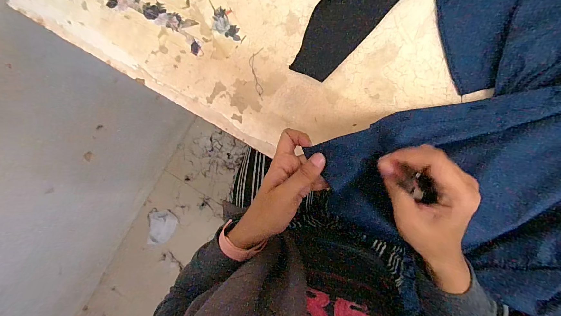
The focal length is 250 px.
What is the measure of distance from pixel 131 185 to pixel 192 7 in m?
0.92

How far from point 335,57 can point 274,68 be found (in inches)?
3.63

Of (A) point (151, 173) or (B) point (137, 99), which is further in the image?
(A) point (151, 173)

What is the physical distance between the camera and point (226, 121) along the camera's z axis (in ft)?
1.27

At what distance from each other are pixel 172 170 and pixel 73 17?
2.699 feet

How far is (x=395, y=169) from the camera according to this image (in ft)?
0.74

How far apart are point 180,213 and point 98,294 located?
550 mm

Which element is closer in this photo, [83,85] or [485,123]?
[485,123]

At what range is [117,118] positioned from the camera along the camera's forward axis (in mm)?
868

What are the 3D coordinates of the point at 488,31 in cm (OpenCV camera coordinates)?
(28.8, -17.6, 35.1)

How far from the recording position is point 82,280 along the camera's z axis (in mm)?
1097

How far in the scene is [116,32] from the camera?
421 millimetres

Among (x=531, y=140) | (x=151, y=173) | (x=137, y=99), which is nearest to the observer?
(x=531, y=140)

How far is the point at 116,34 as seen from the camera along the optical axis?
421 mm

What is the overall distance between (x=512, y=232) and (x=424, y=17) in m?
0.31

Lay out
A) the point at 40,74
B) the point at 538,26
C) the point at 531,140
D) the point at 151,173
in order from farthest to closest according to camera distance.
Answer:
the point at 151,173 → the point at 40,74 → the point at 538,26 → the point at 531,140

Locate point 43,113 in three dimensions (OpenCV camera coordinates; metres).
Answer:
(-0.591, -0.111, 0.630)

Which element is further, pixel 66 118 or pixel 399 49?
pixel 66 118

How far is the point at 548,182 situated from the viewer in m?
0.28

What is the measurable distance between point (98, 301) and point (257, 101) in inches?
54.89

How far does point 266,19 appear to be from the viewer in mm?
393

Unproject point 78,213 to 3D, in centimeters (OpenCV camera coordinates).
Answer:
(-74.4, 20.4, 93.2)

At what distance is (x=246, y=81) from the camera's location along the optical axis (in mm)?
388
